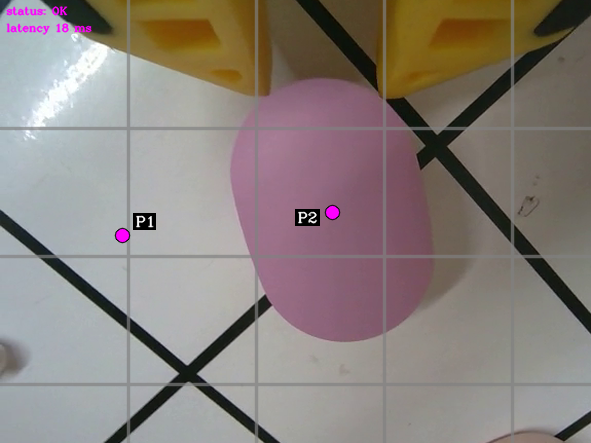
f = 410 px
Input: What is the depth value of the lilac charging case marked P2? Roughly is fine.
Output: About 3 in
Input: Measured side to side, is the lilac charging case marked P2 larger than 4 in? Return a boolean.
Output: False
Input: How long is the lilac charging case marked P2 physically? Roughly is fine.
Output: About 2 in
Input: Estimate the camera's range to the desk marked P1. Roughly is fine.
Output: About 4 in
